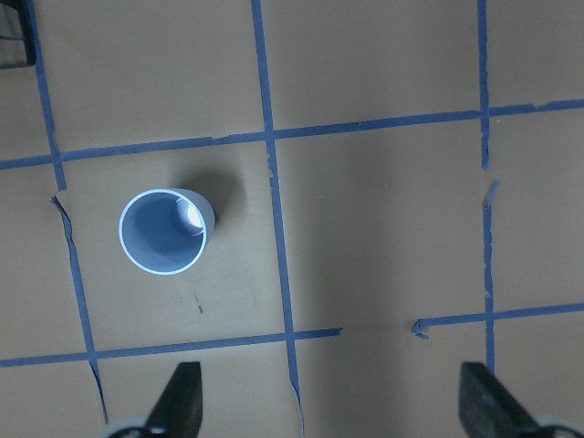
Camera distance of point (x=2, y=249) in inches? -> 19.2 inches.
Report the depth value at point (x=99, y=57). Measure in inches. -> 17.9 inches.
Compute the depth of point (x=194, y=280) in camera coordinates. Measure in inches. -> 19.5 inches.
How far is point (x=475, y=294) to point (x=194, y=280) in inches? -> 13.1 inches.
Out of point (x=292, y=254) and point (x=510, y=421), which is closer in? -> Point (x=510, y=421).
